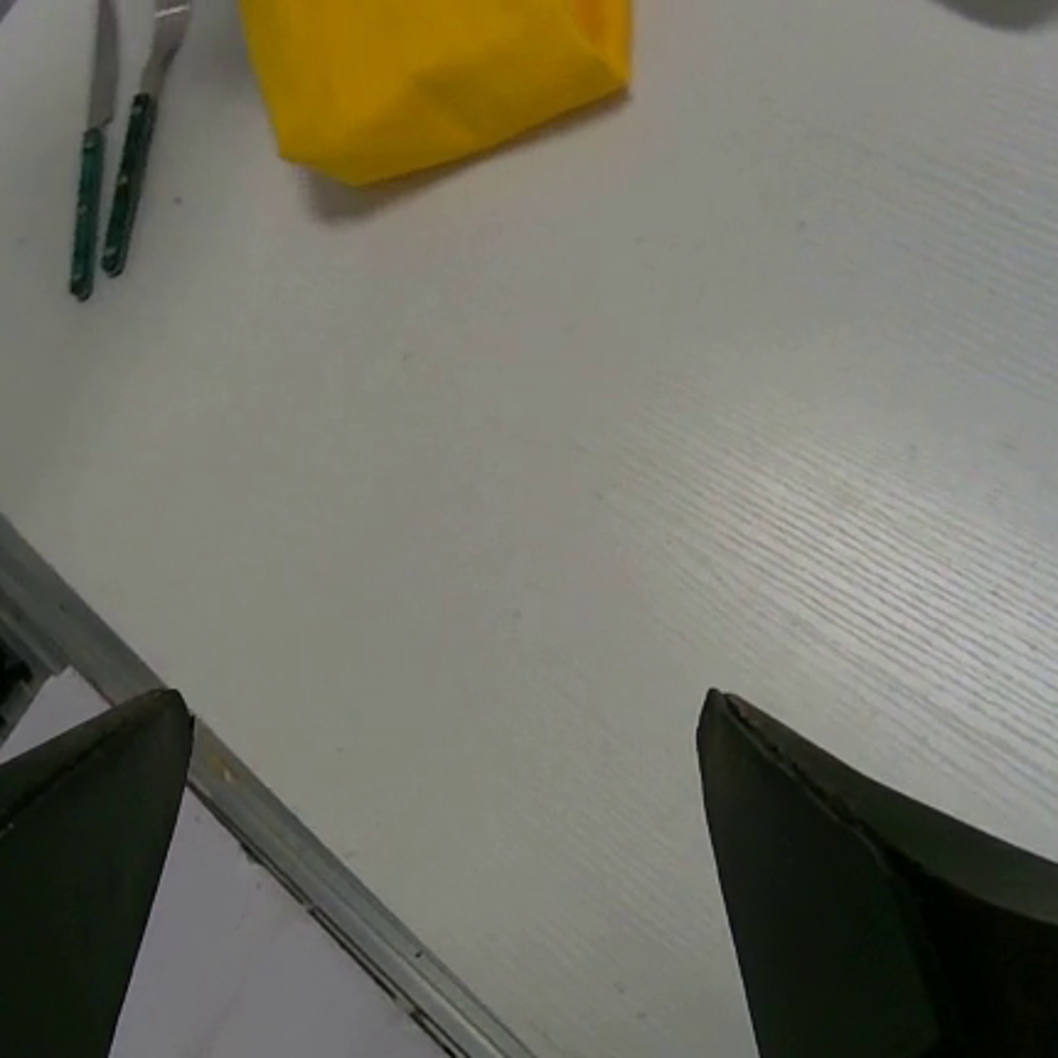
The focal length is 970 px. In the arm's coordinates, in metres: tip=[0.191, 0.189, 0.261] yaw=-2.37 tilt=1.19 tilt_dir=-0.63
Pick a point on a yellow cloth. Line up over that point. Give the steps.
Yellow cloth: pixel (380, 87)
Where the gripper would land: (709, 807)
Offset right in the image ~ -0.133 m
Offset up in the image ~ 0.341 m
Image right, in the arm's axes = (cos(yaw), sin(yaw)) = (cos(-2.37), sin(-2.37)) = (-0.717, -0.697)
Image up, in the arm's axes = (-sin(yaw), cos(yaw)) = (0.697, -0.717)
Move = offset right * image right + offset up * image up = -0.133 * (-0.717, -0.697) + 0.341 * (0.697, -0.717) = (0.333, -0.152) m
Target = tip + move = (0.191, 0.189) + (0.333, -0.152) = (0.524, 0.037) m
Distance to move = sqrt(0.333**2 + (-0.152)**2) = 0.366 m
Already lined up (within 0.02 m)? 0.366 >= 0.02, so no
